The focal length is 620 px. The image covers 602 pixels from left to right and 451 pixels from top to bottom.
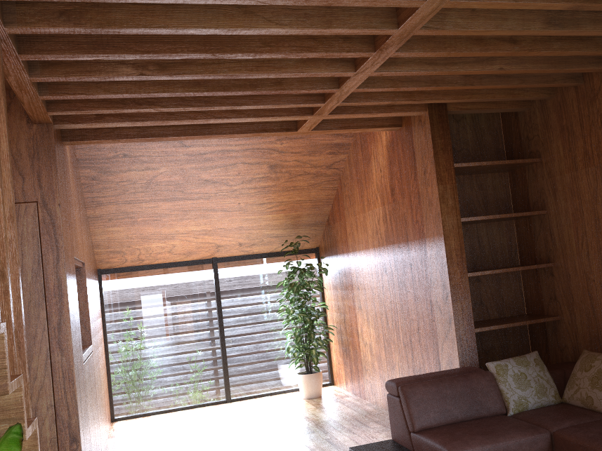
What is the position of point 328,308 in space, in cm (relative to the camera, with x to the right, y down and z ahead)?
(31, 92, 691)

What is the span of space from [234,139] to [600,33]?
311 cm

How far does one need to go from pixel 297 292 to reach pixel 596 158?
324 cm

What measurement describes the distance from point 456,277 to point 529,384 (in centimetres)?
82

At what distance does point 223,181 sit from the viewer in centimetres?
578

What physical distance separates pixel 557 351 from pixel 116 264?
14.1 feet

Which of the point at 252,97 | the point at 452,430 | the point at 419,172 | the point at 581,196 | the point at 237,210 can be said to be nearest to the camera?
the point at 452,430

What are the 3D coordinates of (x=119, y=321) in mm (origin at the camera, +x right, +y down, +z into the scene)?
(-1871, 995, 6478)

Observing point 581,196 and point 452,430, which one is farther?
point 581,196

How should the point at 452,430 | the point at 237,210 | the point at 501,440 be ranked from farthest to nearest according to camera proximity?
1. the point at 237,210
2. the point at 452,430
3. the point at 501,440

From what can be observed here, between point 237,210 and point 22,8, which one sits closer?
point 22,8

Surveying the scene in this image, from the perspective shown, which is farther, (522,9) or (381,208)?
(381,208)

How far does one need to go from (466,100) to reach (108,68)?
2.28 meters

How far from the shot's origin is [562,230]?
4264mm

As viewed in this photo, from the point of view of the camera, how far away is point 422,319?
460 cm

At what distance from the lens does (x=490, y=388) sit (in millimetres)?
3733

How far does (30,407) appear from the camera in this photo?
2291 millimetres

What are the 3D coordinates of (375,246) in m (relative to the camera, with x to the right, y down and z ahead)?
(0.65, 0.18, 5.39)

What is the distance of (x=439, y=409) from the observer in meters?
3.60

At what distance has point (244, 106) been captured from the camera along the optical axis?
12.1ft

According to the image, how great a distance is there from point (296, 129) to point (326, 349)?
2.63 metres

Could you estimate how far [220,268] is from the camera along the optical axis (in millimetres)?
6795

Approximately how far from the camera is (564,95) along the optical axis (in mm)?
4137
